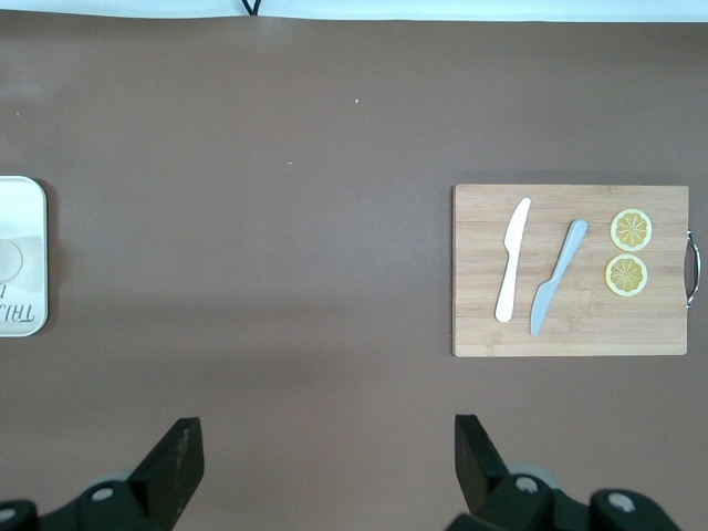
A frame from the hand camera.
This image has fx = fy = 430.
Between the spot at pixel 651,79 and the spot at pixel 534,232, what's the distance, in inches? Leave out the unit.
11.0
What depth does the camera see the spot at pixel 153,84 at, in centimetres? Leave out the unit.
59.2
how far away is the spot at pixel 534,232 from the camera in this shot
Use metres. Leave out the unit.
0.589
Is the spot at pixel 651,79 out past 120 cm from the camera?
No
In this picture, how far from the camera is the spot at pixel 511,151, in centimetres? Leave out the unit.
60.1
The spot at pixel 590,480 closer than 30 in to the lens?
Yes
